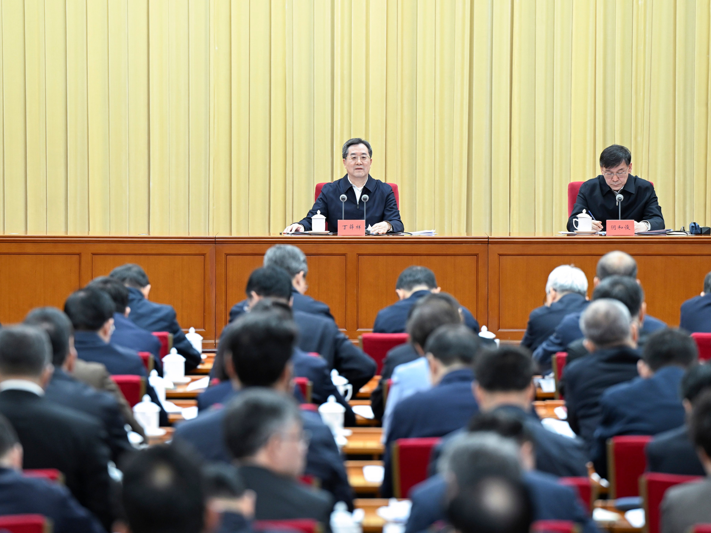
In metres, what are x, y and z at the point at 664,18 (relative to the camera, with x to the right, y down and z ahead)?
(2.70, -2.17, 17.15)

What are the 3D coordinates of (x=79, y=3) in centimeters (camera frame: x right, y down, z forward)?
(-241, -230, 1715)

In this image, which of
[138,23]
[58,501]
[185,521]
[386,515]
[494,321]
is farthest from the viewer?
[138,23]

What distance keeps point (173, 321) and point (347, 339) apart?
129 centimetres

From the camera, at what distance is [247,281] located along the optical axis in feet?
32.5

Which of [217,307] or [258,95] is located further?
[258,95]

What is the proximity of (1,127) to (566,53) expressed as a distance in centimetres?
501

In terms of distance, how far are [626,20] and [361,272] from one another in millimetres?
6037

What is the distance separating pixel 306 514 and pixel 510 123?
13.6 metres

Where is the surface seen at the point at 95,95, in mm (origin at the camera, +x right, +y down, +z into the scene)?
(-2278, -1500, 17182)

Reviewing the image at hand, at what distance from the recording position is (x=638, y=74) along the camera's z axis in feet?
56.3

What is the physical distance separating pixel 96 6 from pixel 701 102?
5.37 m

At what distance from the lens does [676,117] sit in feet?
56.6

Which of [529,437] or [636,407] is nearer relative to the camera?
[529,437]

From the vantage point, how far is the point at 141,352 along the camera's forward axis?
8209 millimetres

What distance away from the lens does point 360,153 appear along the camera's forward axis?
1352 cm

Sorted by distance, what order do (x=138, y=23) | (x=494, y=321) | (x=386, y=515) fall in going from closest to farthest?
(x=386, y=515), (x=494, y=321), (x=138, y=23)

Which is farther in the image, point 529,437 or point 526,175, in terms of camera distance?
point 526,175

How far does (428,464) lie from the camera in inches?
206

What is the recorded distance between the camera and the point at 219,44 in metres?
17.1

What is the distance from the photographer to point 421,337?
681 cm

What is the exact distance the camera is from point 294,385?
6.04 m

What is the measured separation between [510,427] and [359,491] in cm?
228
